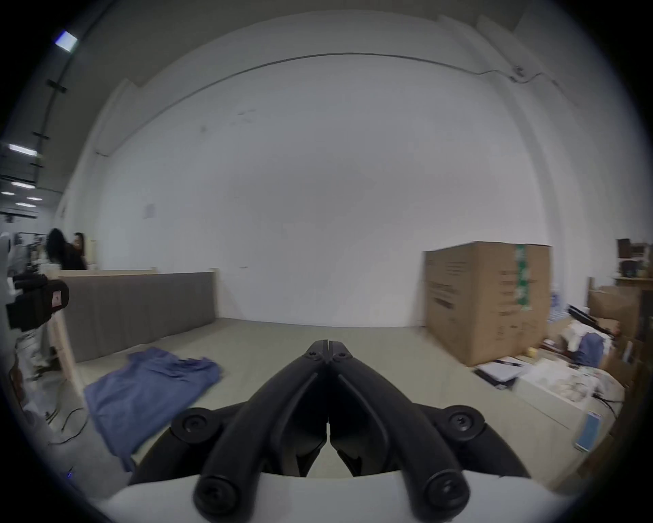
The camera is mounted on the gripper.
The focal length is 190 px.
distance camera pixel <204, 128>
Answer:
1.46m
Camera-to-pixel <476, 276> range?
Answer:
0.59m
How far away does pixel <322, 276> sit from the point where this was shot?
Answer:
1.29m
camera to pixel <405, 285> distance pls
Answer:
1.22m
